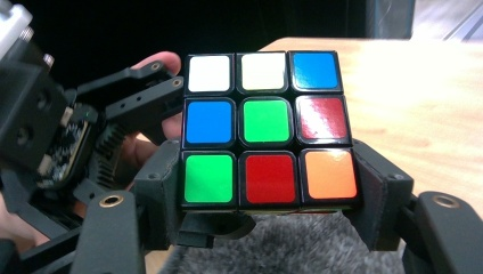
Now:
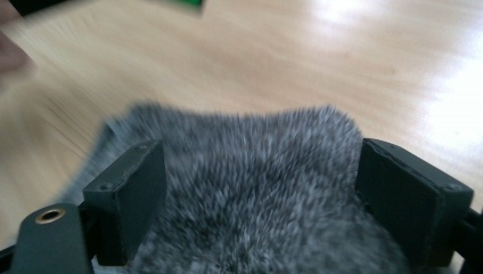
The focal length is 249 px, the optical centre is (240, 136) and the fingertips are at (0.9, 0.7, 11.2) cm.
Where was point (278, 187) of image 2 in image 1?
[318, 245]
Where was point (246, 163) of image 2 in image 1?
[296, 229]
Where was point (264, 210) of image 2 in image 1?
[310, 261]
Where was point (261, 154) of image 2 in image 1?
[305, 222]
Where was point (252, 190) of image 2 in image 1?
[300, 247]
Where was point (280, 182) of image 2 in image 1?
[320, 241]
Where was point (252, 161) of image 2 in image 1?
[299, 227]
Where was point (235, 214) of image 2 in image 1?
[290, 263]
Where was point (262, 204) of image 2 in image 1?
[308, 257]
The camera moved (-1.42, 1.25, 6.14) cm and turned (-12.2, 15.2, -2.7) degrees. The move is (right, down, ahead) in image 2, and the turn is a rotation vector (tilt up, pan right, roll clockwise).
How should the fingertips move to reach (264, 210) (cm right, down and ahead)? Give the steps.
Same point in image 1: (310, 261)
Lens distortion: small
Without the rotation = (310, 261) rotated by (12.2, -15.2, 2.7) degrees = (235, 198)
Shift in x = 235 - 264 = -29 px
Pixels from centre = 235 - 240 = -5 px
Depth = (focal length * move right - pixels from centre * move ahead) / shift = (249 * (-1.42) - (-5) * 6.14) / (-29) = (-353.58 - (-30.7)) / (-29) = -322.88 / (-29) = 11.1 cm
Right of the camera = (x - centre x) * depth / focal length = (264 - 240) * 11.1 / 249 = 1.1 cm
Down from the camera = (y - centre y) * depth / focal length = (210 - 136) * 11.1 / 249 = 3.3 cm
From the fingertips = (right, down, depth) - fingertips = (1.1, 3.3, 11.1) - (0.9, 0.7, 11.2) = (0.2, 2.6, -0.1) cm
Would the fingertips close on that exact spot? no
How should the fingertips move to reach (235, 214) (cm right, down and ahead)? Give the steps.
Same point in image 1: (290, 263)
Lens distortion: small
Without the rotation = (290, 263) rotated by (12.2, -15.2, 2.7) degrees = (217, 201)
Shift in x = 217 - 235 = -18 px
Pixels from centre = 217 - 240 = -23 px
Depth = (focal length * move right - pixels from centre * move ahead) / shift = (249 * (-1.42) - (-23) * 6.14) / (-18) = (-353.58 - (-141.22)) / (-18) = -212.36 / (-18) = 11.8 cm
Right of the camera = (x - centre x) * depth / focal length = (235 - 240) * 11.8 / 249 = -0.2 cm
Down from the camera = (y - centre y) * depth / focal length = (214 - 136) * 11.8 / 249 = 3.7 cm
From the fingertips = (right, down, depth) - fingertips = (-0.2, 3.7, 11.8) - (0.9, 0.7, 11.2) = (-1.1, 3.0, 0.6) cm
Would the fingertips close on that exact spot? no
